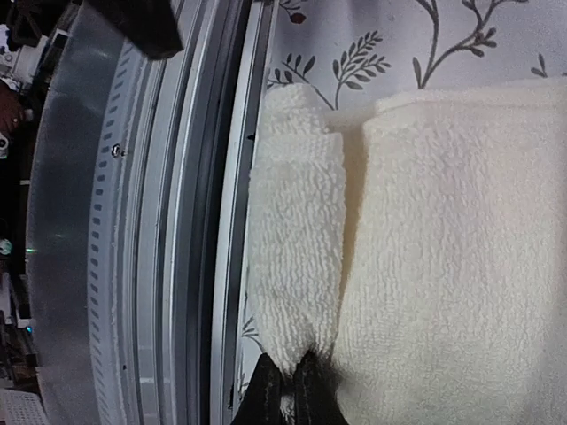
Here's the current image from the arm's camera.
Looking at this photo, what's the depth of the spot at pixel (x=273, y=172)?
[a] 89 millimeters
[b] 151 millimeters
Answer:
[a] 89 millimeters
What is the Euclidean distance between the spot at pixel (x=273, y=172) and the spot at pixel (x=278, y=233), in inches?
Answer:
0.7 inches
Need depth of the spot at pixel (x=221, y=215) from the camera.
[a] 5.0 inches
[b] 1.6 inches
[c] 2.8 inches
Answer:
[a] 5.0 inches
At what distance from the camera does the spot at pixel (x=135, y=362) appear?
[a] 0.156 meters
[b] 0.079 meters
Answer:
[a] 0.156 meters
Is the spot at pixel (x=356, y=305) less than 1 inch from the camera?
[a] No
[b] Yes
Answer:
[a] No
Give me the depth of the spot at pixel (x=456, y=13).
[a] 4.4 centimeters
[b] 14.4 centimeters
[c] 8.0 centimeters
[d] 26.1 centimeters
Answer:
[c] 8.0 centimeters
